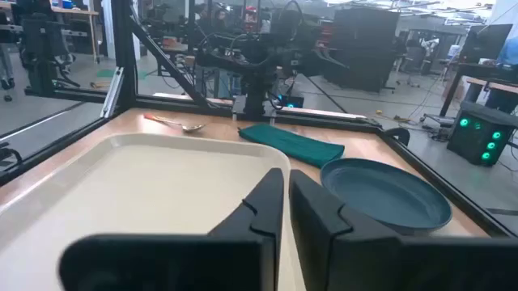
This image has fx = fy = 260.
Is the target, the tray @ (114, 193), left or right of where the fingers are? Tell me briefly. Left.
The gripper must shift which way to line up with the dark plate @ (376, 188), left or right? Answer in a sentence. Pretty sure it's right.
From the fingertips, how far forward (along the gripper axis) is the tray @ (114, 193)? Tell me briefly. Something like 237 millimeters.
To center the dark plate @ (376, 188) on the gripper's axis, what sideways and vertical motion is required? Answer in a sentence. The gripper should go 203 millimeters right and 186 millimeters down.
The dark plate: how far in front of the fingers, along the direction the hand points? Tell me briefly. Approx. 324 millimeters.
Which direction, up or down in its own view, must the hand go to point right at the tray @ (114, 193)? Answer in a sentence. Move the hand down.
